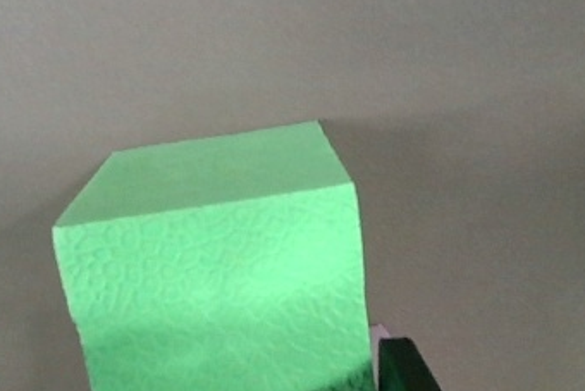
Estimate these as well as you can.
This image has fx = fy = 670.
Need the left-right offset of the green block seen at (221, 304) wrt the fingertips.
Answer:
0.9cm right
